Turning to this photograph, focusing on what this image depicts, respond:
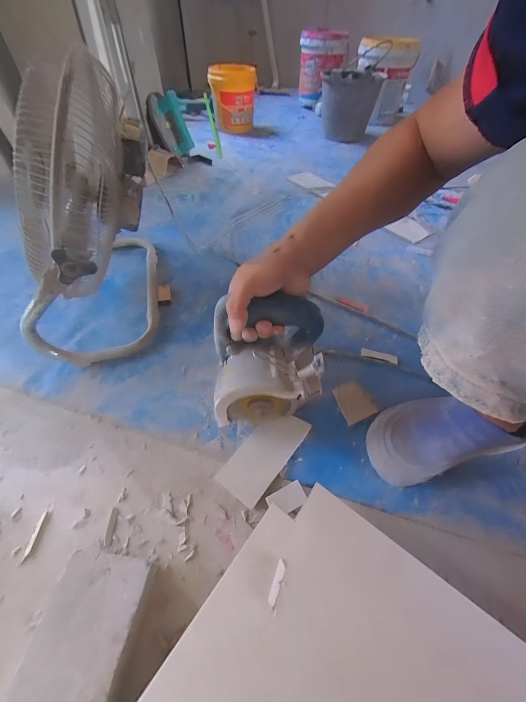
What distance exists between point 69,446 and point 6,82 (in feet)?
4.638

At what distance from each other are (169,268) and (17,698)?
28.12 inches

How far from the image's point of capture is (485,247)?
0.472 ft

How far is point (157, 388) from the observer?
0.522 m

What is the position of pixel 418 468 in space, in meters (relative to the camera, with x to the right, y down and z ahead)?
(0.219, 0.166, 0.396)

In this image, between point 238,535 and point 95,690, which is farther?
point 238,535

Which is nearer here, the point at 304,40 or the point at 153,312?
the point at 153,312

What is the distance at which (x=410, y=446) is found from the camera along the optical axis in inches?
15.97

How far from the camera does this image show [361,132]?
1475 mm

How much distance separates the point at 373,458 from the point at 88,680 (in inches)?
15.64

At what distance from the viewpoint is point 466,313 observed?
0.154 meters

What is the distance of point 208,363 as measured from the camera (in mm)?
555

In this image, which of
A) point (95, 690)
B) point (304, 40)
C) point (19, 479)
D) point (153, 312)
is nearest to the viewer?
point (95, 690)

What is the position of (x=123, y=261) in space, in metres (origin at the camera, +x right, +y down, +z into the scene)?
(-0.377, -0.241, 0.750)

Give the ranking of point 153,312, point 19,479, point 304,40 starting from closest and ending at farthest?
point 19,479
point 153,312
point 304,40

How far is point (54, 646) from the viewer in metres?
0.280

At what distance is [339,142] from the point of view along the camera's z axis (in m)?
1.398

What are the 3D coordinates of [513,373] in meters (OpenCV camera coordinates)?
(0.131, 0.012, 0.146)

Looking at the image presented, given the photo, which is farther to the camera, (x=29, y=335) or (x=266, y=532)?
(x=29, y=335)

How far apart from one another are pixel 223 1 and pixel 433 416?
9.284 ft

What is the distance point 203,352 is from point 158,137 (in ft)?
3.318

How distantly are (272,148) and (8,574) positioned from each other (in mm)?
1650

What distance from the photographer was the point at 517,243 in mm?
132
